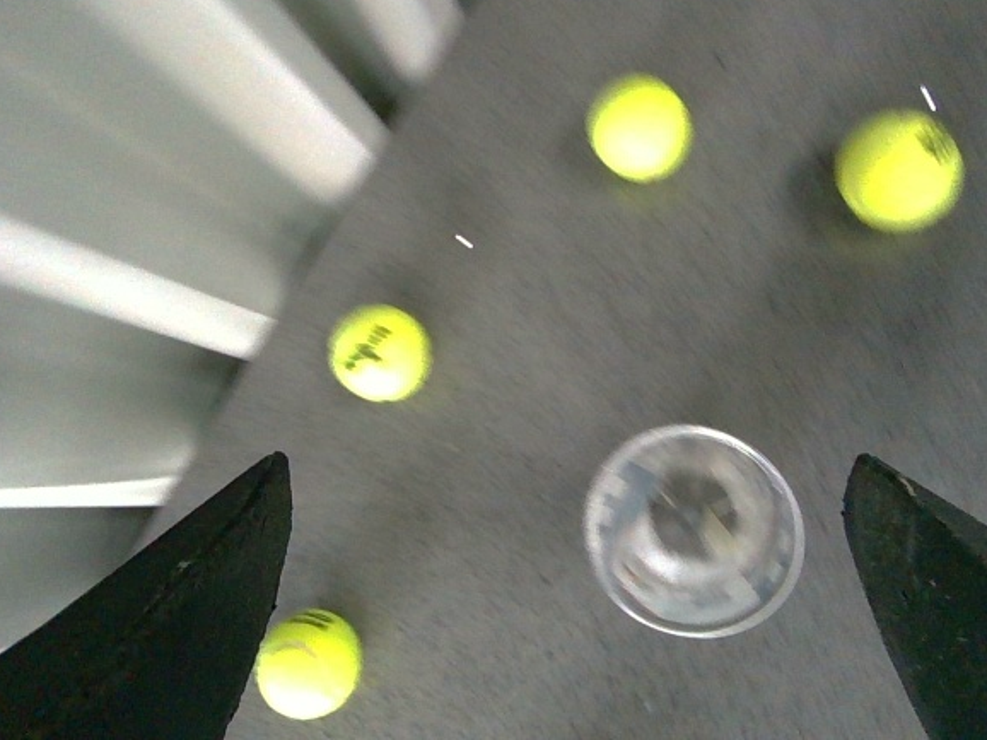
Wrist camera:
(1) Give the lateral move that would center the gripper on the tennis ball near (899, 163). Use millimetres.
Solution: 231 millimetres right
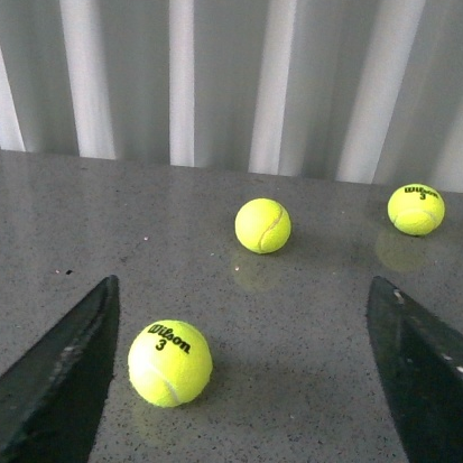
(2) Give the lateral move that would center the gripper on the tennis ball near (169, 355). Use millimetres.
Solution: 30 millimetres left
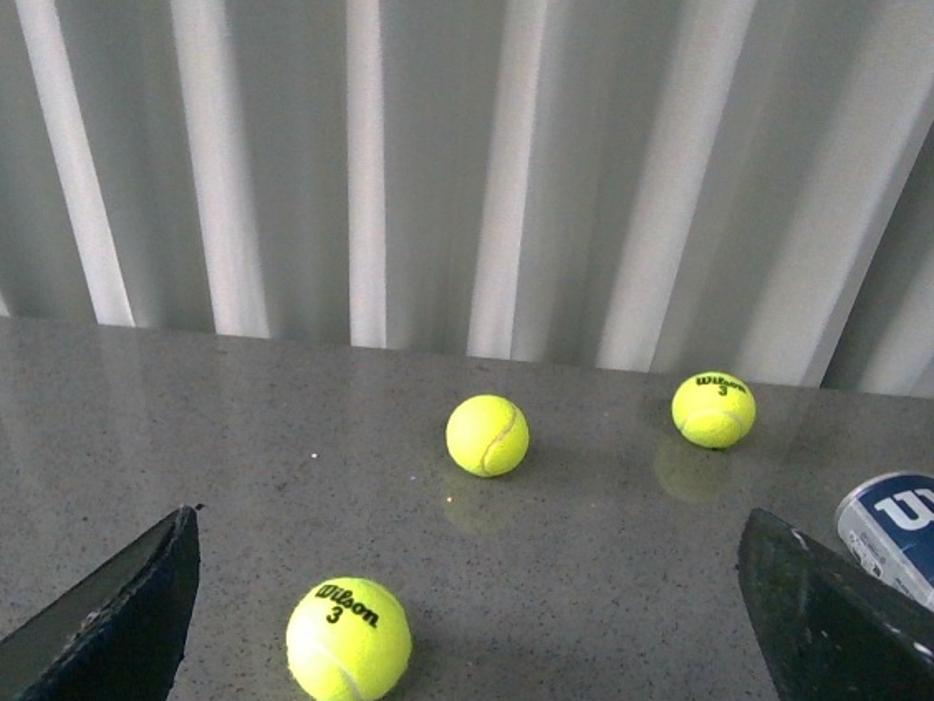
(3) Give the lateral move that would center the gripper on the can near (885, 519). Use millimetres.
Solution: 261 millimetres right
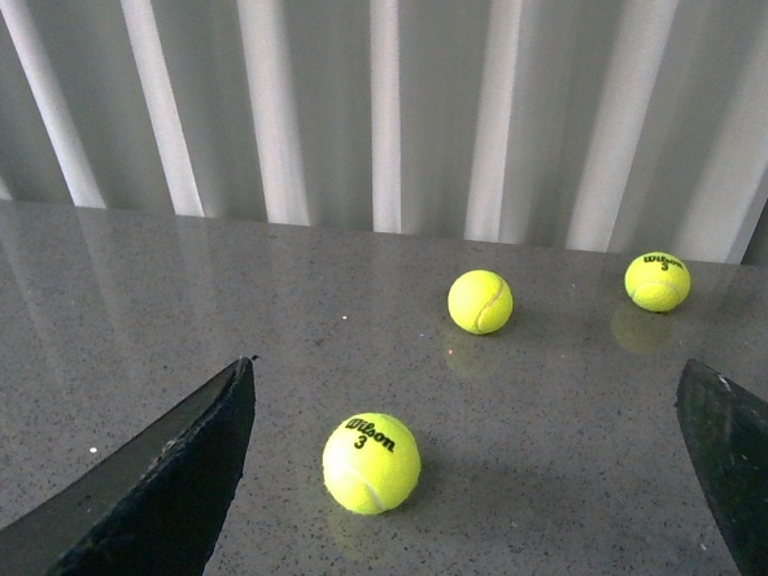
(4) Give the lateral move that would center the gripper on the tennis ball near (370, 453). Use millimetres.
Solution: 38 millimetres left
